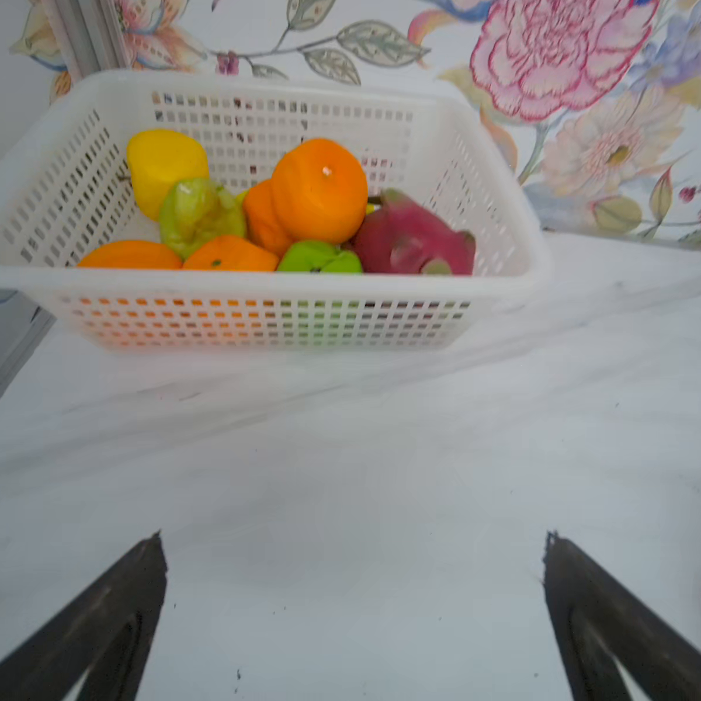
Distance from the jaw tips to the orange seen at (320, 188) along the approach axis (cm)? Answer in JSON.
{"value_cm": 23.8}
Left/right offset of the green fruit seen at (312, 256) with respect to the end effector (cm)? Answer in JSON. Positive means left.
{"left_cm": 3.1}
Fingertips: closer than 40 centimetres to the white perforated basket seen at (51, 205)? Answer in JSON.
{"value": true}
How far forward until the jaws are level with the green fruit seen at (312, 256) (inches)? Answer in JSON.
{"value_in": 8.4}
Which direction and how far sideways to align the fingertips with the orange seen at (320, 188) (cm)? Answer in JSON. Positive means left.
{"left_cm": 2.5}
